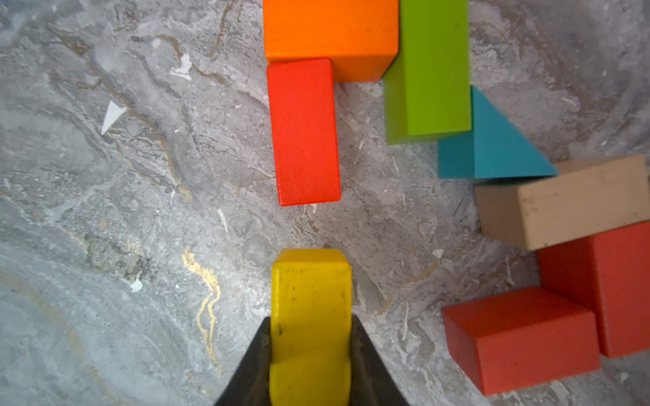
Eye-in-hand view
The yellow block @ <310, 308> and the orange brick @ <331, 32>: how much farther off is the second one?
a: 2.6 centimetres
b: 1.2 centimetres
a

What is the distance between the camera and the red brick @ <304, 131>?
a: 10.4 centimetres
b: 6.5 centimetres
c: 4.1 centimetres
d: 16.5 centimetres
a

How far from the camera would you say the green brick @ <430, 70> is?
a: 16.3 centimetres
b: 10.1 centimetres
b

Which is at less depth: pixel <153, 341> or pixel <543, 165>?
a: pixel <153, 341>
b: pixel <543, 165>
b

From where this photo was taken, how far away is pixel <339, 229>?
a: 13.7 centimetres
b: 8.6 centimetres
a

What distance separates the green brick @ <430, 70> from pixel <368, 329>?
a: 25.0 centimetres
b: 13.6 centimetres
b

